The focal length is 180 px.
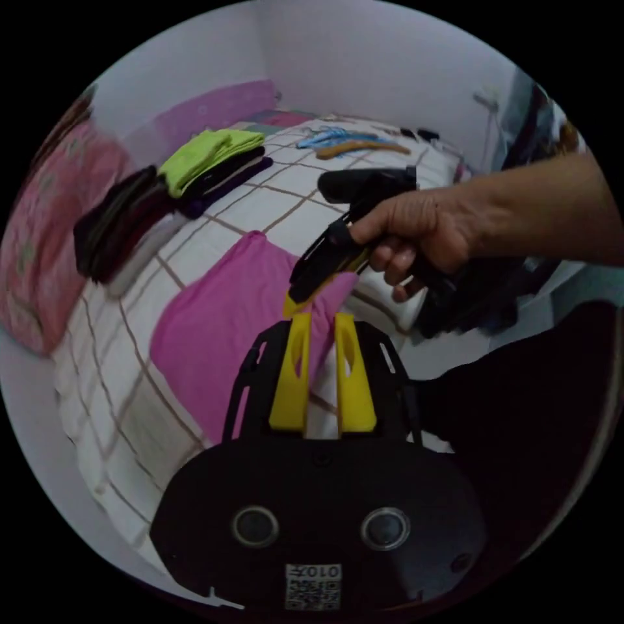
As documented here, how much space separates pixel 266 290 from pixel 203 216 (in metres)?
0.412

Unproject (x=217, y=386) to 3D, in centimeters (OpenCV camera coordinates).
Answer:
(-15.1, 10.6, 25.0)

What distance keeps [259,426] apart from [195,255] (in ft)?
1.610

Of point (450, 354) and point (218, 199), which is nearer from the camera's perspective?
point (218, 199)

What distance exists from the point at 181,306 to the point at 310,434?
0.326m

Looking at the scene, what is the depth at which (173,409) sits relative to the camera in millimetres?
259

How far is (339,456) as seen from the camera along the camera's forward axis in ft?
0.153

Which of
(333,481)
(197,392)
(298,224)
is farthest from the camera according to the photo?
(298,224)

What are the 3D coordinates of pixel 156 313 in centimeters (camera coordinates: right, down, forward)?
(-38.1, -1.2, 34.1)

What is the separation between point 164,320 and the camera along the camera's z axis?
0.896ft

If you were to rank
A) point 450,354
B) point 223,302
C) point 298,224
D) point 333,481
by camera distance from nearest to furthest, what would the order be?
point 333,481
point 223,302
point 298,224
point 450,354

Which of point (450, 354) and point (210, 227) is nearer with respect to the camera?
point (210, 227)

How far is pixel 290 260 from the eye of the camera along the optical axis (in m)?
0.351

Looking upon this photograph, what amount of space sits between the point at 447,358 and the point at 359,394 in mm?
1335

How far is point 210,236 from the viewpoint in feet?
1.380

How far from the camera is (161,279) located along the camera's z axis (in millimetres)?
379

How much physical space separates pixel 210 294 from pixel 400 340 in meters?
0.391

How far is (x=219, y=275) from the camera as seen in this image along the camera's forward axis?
0.341 metres

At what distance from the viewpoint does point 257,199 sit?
1.544 feet

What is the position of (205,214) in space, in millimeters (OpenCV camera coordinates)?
(-348, -333, 468)

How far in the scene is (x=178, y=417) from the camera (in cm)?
25.4

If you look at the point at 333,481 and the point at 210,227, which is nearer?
the point at 333,481

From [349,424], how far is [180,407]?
353mm
